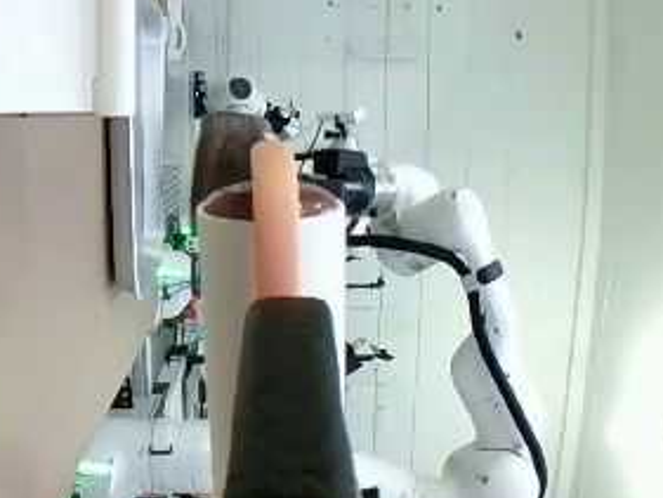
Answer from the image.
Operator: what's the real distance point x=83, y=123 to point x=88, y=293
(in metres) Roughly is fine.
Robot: 0.17
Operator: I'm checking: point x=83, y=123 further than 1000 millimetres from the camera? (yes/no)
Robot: no
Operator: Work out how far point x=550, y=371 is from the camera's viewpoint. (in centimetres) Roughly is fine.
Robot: 419
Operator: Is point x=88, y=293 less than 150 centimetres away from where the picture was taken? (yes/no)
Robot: yes
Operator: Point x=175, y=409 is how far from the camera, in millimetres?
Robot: 2545
